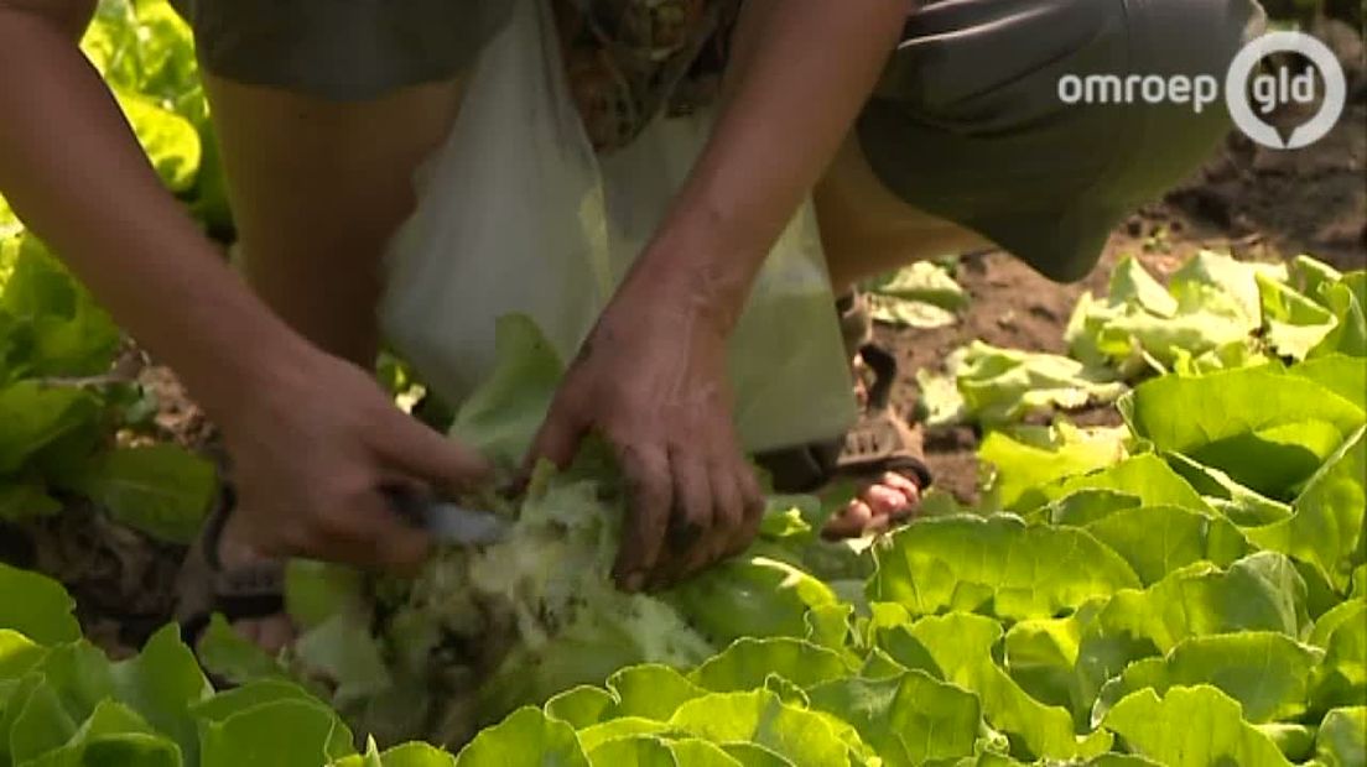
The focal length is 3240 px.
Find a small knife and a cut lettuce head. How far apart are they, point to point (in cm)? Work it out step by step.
Small knife: at (452, 520), depth ≈ 195.4 cm
Cut lettuce head: at (498, 587), depth ≈ 196.3 cm
Gap in the image plane ≈ 4.9 cm
Depth gap = 196.3 - 195.4 = 0.9 cm
Straight-line distance = √(gap in the image plane² + depth gap²) = √(4.9² + 0.9²) = 5.0 cm
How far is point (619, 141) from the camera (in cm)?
232.1
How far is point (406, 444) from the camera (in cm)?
193.6
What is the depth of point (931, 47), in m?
2.258
